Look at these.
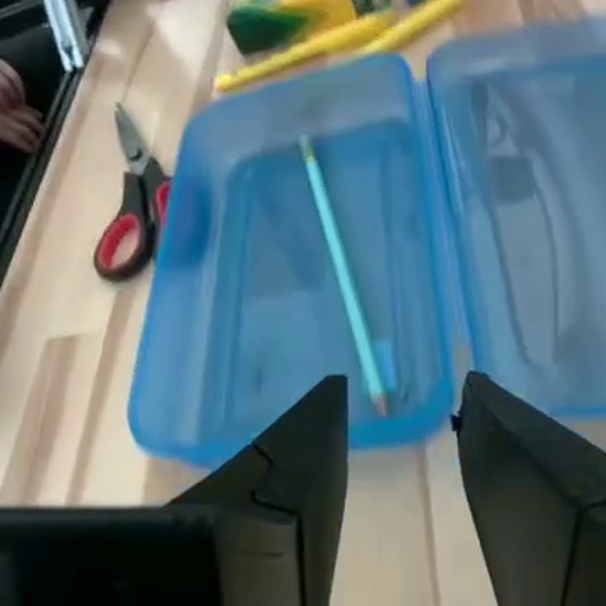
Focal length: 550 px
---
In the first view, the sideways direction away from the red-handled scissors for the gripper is right.
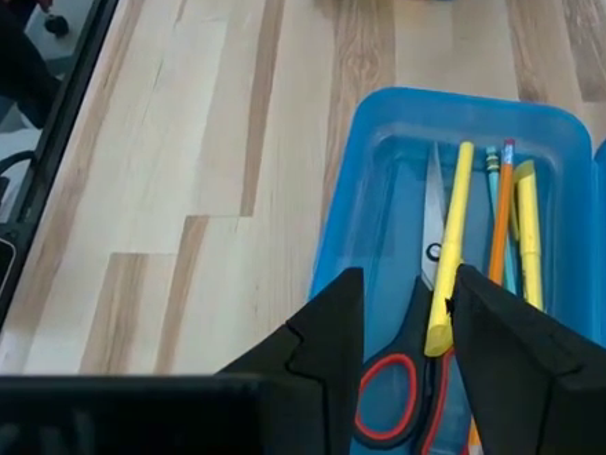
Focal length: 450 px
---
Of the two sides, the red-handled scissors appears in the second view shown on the right.
